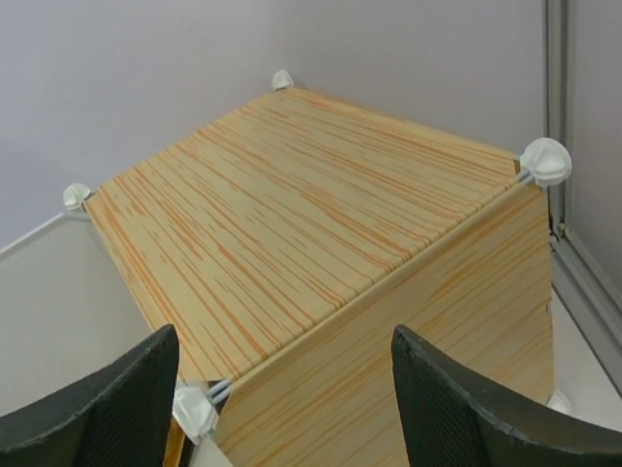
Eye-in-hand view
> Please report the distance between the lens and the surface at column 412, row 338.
The surface at column 412, row 338 sits about 13 centimeters away.
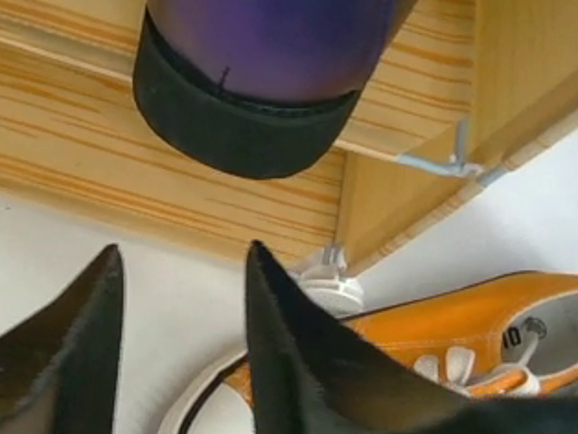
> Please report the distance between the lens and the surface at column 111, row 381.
The surface at column 111, row 381 sits about 12 centimeters away.
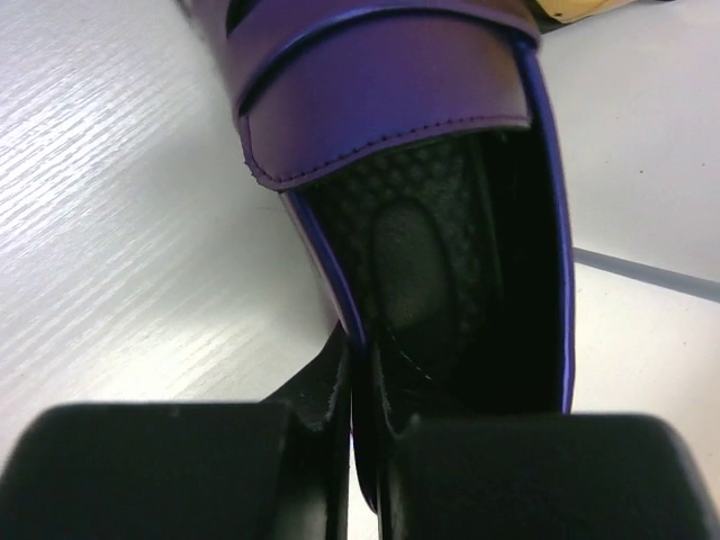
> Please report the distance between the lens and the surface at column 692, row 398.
The surface at column 692, row 398 sits about 36 centimeters away.
